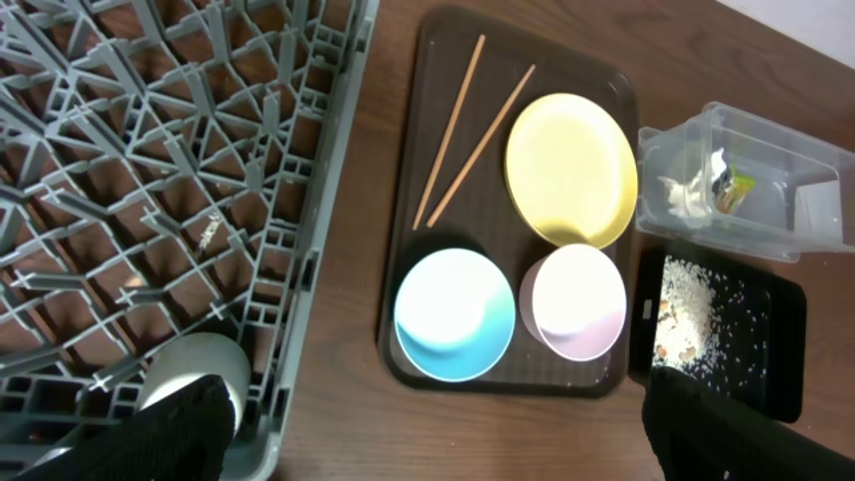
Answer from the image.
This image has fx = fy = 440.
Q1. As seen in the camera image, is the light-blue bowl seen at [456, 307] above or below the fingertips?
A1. In the camera image, the light-blue bowl seen at [456, 307] is above the fingertips.

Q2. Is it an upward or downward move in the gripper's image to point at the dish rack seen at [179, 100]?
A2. Up in the wrist-cam view.

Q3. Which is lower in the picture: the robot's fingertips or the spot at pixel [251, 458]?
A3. In the picture, the spot at pixel [251, 458] appears lower than the robot's fingertips.

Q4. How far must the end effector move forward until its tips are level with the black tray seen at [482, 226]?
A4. Approx. 36.1cm.

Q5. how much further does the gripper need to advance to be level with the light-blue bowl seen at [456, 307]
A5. It's 29.9cm.

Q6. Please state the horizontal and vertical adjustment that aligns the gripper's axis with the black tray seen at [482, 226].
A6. It's 5.6cm right and 12.1cm down.

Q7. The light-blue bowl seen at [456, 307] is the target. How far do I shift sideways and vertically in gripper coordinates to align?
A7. It's 2.6cm right and 18.5cm down.

